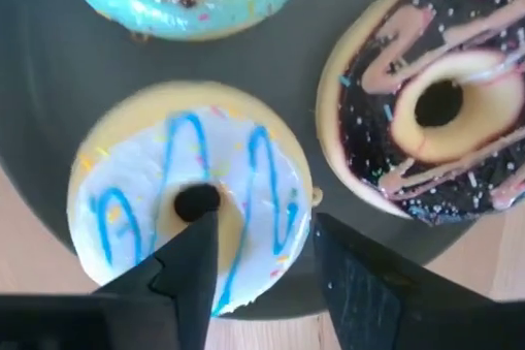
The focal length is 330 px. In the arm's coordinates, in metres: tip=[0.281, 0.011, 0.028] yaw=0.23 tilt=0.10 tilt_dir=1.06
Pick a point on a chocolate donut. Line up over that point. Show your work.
Chocolate donut: pixel (445, 107)
Where the gripper would land: (269, 237)
Error right in the image ≈ 0.060 m
Error up in the image ≈ 0.041 m
Image right, in the arm's axes = (cos(yaw), sin(yaw)) = (cos(0.23), sin(0.23)) = (0.974, 0.228)
Image up, in the arm's axes = (-sin(yaw), cos(yaw)) = (-0.228, 0.974)
Move = error right × image right + error up × image up = 0.060 × (0.974, 0.228) + 0.041 × (-0.228, 0.974) = (0.049, 0.054) m
New position = tip + move = (0.281, 0.011) + (0.049, 0.054) = (0.330, 0.065) m
Length of the move = √(0.049² + 0.054²) = 0.073 m
Lined up to begin with (within 0.02 m)? 0.073 ≥ 0.02, so no
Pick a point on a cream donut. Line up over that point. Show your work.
Cream donut: pixel (188, 190)
Where the gripper would land: (269, 237)
Error right in the image ≈ -0.026 m
Error up in the image ≈ 0.017 m
Image right, in the arm's axes = (cos(yaw), sin(yaw)) = (cos(0.23), sin(0.23)) = (0.974, 0.228)
Image up, in the arm's axes = (-sin(yaw), cos(yaw)) = (-0.228, 0.974)
Move = error right × image right + error up × image up = -0.026 × (0.974, 0.228) + 0.017 × (-0.228, 0.974) = (-0.029, 0.011) m
New position = tip + move = (0.281, 0.011) + (-0.029, 0.011) = (0.252, 0.022) m
Length of the move = √((-0.029)² + 0.011²) = 0.031 m
Lined up to begin with (within 0.02 m)? 0.031 ≥ 0.02, so no
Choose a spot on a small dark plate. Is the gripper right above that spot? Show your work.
Small dark plate: pixel (21, 117)
Where the gripper would land: (269, 237)
Error right in the image ≈ -0.084 m
Error up in the image ≈ 0.037 m
Image right, in the arm's axes = (cos(yaw), sin(yaw)) = (cos(0.23), sin(0.23)) = (0.974, 0.228)
Image up, in the arm's axes = (-sin(yaw), cos(yaw)) = (-0.228, 0.974)
Move = error right × image right + error up × image up = -0.084 × (0.974, 0.228) + 0.037 × (-0.228, 0.974) = (-0.090, 0.017) m
New position = tip + move = (0.281, 0.011) + (-0.090, 0.017) = (0.191, 0.028) m
Length of the move = √((-0.090)² + 0.017²) = 0.092 m
Lined up (within 0.02 m)? 0.092 ≥ 0.02, so no
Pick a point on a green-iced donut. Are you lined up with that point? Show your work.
Green-iced donut: pixel (186, 14)
Where the gripper would land: (269, 237)
Error right in the image ≈ -0.025 m
Error up in the image ≈ 0.066 m
Image right, in the arm's axes = (cos(yaw), sin(yaw)) = (cos(0.23), sin(0.23)) = (0.974, 0.228)
Image up, in the arm's axes = (-sin(yaw), cos(yaw)) = (-0.228, 0.974)
Move = error right × image right + error up × image up = -0.025 × (0.974, 0.228) + 0.066 × (-0.228, 0.974) = (-0.039, 0.059) m
New position = tip + move = (0.281, 0.011) + (-0.039, 0.059) = (0.242, 0.070) m
Length of the move = √((-0.039)² + 0.059²) = 0.071 m
Lined up (within 0.02 m)? 0.071 ≥ 0.02, so no
